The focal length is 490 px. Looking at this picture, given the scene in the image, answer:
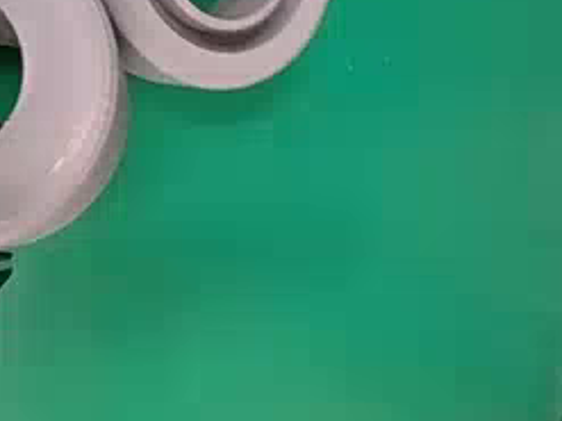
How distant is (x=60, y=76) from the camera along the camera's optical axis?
4.63 inches

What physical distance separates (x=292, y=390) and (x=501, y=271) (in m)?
0.212

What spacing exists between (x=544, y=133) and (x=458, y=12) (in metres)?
0.145

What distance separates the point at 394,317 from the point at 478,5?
0.211 metres

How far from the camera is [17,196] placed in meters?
0.117

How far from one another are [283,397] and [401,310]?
0.348ft

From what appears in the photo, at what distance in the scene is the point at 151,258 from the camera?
233 mm

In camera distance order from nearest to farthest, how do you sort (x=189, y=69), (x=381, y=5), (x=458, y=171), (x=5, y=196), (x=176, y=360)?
(x=5, y=196) → (x=189, y=69) → (x=176, y=360) → (x=381, y=5) → (x=458, y=171)

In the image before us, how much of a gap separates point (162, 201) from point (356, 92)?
0.128 m

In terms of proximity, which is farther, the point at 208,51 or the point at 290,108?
the point at 290,108

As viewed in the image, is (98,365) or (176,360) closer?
(98,365)

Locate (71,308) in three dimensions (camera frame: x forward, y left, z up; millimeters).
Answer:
(214, 96, -45)

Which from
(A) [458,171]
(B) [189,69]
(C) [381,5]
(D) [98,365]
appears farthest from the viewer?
(A) [458,171]

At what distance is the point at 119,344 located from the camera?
23.3cm

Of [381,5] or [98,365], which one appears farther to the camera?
[381,5]

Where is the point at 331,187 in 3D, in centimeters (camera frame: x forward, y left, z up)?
(29.1, -2.8, 1.3)

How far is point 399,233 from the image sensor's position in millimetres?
336

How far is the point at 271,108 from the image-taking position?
0.254 m

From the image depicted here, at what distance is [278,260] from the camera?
0.920 ft

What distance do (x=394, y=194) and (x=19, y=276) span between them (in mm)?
226

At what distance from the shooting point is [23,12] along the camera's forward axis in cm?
11.5

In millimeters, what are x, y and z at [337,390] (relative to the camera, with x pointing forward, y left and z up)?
(341, -37, -122)

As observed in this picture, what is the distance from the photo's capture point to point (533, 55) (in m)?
0.374
